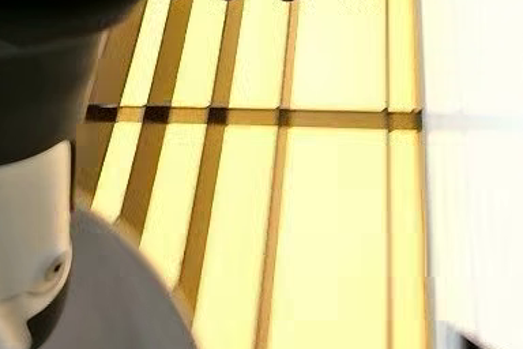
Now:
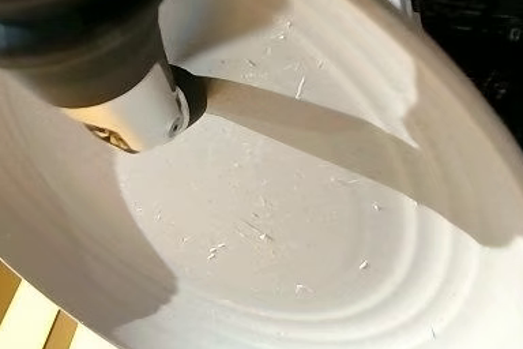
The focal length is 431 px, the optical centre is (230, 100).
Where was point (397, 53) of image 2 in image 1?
moved
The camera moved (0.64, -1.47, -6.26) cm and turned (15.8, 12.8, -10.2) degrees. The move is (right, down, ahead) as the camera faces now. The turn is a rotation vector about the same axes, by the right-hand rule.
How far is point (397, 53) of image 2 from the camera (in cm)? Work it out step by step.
Match in image 1: it moved, so can't triangulate
Depth ≈ 7.1 cm
